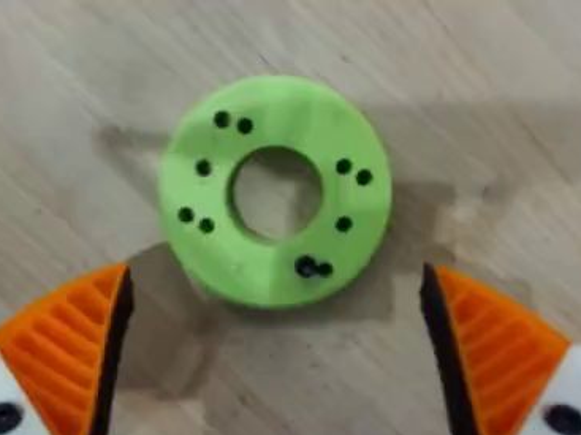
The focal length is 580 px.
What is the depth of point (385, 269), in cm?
24.8
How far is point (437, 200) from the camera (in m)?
0.244
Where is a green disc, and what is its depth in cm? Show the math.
Location: (271, 111)
Edges: (160, 192), (390, 192)
Span in the image = 390 - 160 = 230 px
Real span ≈ 8.9 cm
Depth = focal length × real span / span in the image = 580 × 8.9 / 230 = 22.4 cm
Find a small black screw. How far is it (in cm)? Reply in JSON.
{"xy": [0, 419], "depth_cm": 13.9}
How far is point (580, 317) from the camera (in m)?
0.250
